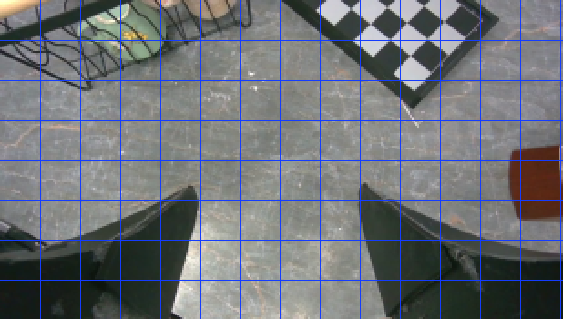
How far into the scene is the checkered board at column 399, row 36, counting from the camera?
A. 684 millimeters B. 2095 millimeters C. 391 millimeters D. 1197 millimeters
C. 391 millimeters
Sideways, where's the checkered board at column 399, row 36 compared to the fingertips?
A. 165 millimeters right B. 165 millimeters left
A. 165 millimeters right
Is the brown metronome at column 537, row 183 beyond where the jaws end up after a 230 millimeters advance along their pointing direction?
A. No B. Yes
A. No
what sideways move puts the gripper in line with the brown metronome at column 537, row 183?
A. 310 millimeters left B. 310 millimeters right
B. 310 millimeters right
